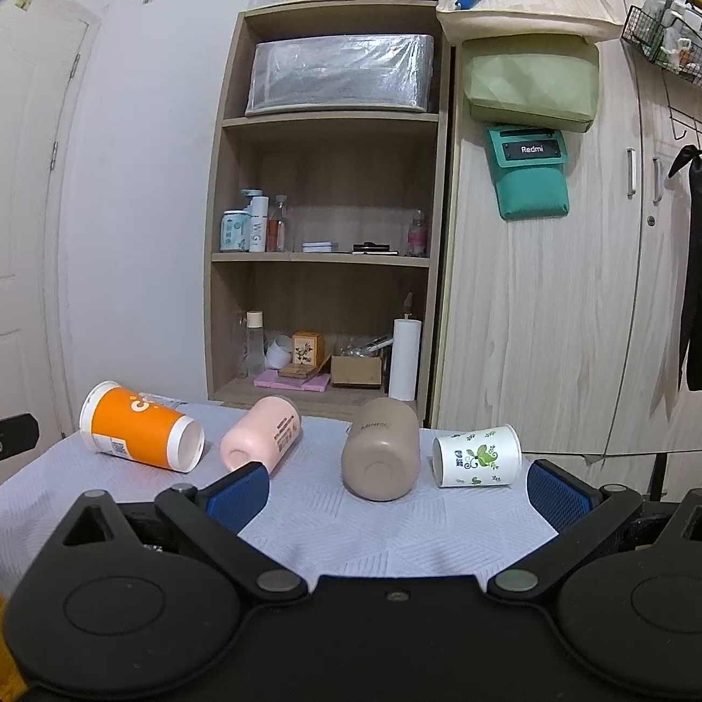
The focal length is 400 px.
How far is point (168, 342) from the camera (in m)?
1.171
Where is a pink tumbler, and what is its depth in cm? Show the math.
Location: (261, 437)
Opposite edges: (239, 420), (284, 453)
Span in pixels = √((284 − 239)² + (453 − 420)²) = 56 px
True span ≈ 5.7 cm
Distance from the camera = focal length × true span / span in pixels = 400 × 5.7 / 56 = 40.7 cm
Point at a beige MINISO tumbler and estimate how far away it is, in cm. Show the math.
Location: (381, 449)
Opposite edges: (343, 449), (419, 449)
Span in pixels = 419 − 343 = 76 px
True span ≈ 7.0 cm
Distance from the camera = focal length × true span / span in pixels = 400 × 7.0 / 76 = 36.8 cm
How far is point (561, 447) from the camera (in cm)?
78.5
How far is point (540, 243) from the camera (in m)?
0.675
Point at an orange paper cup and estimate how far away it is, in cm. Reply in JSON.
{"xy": [123, 425], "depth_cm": 34.7}
